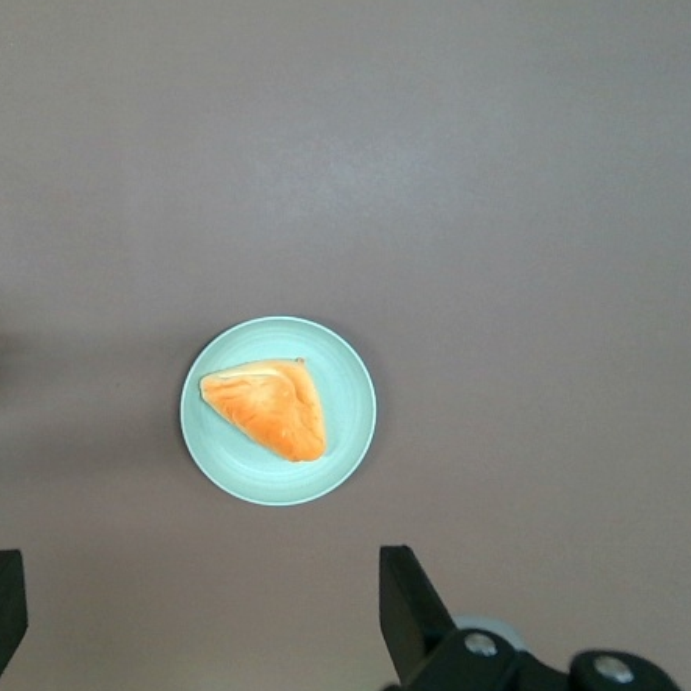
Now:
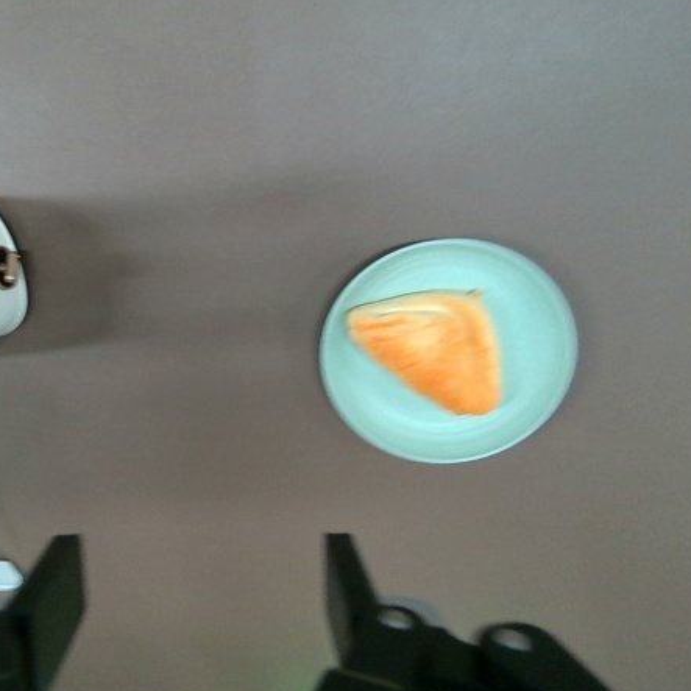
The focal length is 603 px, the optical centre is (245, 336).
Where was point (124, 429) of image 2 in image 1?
[0, 498]
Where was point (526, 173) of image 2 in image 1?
[329, 268]
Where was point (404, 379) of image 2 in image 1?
[248, 432]
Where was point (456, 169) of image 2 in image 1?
[278, 265]
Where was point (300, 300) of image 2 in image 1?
[161, 370]
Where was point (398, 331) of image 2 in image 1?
[240, 390]
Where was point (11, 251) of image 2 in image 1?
out of view
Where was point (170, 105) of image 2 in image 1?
[54, 211]
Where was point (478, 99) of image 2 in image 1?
[290, 214]
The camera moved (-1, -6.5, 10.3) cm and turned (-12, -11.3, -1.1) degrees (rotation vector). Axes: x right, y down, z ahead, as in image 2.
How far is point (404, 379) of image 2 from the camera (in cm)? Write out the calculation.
Same point in image 1: (248, 432)
Lens distortion: small
Corrected for the turn = (248, 432) rotated by (12, 11.3, 1.1) degrees = (368, 306)
Parallax in y = 306 − 379 = -73 px
Pixels from centre = 306 − 336 = -30 px
Depth = (focal length × move down − pixels from centre × move ahead) / parallax = (603 × (-6.5) − (-30) × 10.3) / (-73) = (-3919.5 − (-309)) / (-73) = -3610.5 / (-73) = 49.5 cm
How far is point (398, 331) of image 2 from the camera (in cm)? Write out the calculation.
Same point in image 1: (240, 390)
Lens distortion: small
Corrected for the turn = (240, 390) rotated by (12, 11.3, 1.1) degrees = (361, 264)
Parallax in y = 264 − 331 = -67 px
Pixels from centre = 264 − 336 = -72 px
Depth = (focal length × move down − pixels from centre × move ahead) / parallax = (603 × (-6.5) − (-72) × 10.3) / (-67) = (-3919.5 − (-741.6)) / (-67) = -3177.9 / (-67) = 47.4 cm
